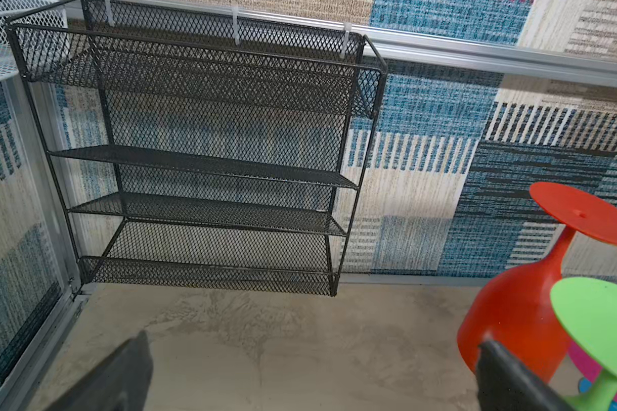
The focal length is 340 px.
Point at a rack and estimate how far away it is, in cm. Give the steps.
Location: (185, 158)
Edge pixels: (41, 138), (369, 154)
Span in pixels = √((369 - 41)² + (154 - 138)²) = 328 px
True span ≈ 46.2 cm
Depth = focal length × true span / span in pixels = 340 × 46.2 / 328 = 47.9 cm
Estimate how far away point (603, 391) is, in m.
0.18
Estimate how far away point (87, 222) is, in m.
0.52
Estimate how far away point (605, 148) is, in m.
0.57
